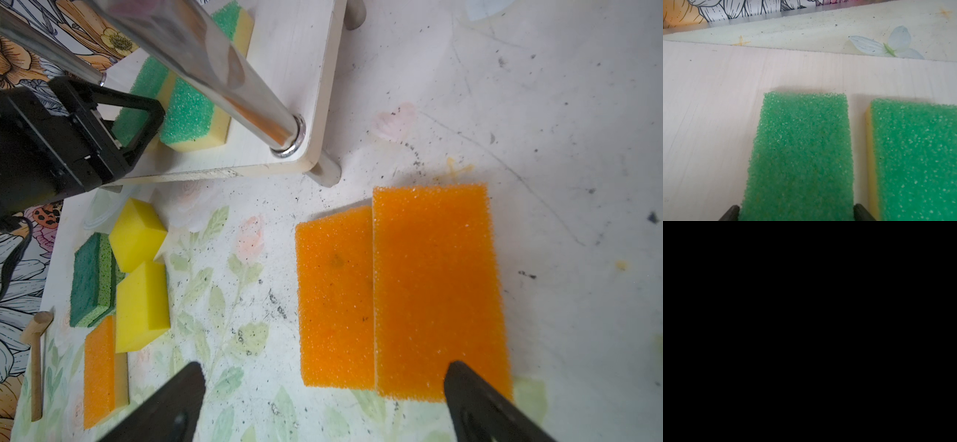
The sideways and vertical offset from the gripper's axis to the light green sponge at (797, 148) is 0.1 cm right and 2.5 cm up.
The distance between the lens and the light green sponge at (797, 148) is 10.9 cm.
